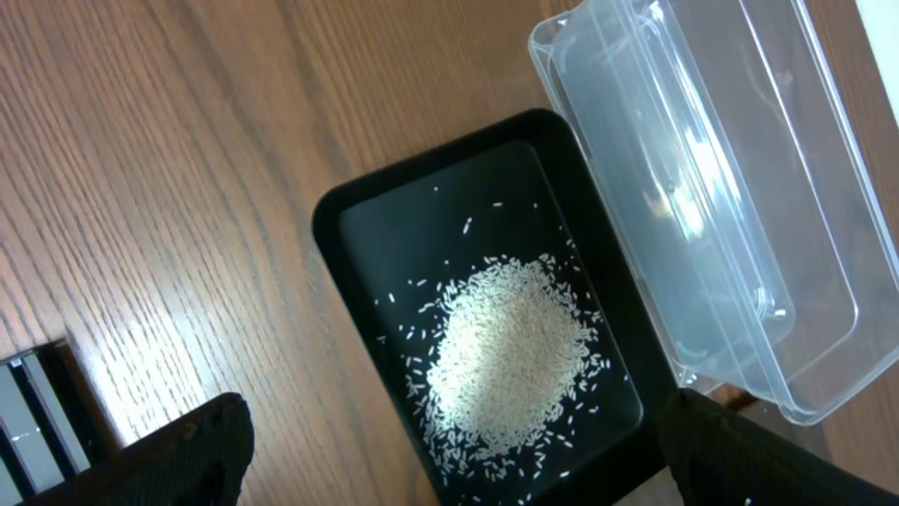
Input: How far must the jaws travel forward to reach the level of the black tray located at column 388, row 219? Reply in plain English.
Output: In the pointing direction, the distance still to close between the jaws and the black tray located at column 388, row 219 is 219 millimeters.
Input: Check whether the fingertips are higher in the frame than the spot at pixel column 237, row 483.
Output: Yes.
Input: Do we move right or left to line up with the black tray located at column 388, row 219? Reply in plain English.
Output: The black tray located at column 388, row 219 is positioned to the gripper's left.
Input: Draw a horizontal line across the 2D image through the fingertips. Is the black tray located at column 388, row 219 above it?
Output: Yes.
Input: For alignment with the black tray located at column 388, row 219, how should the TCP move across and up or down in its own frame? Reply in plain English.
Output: Aligning the claw with the black tray located at column 388, row 219 in the gripper frame takes 44 millimeters left and 44 millimeters down.
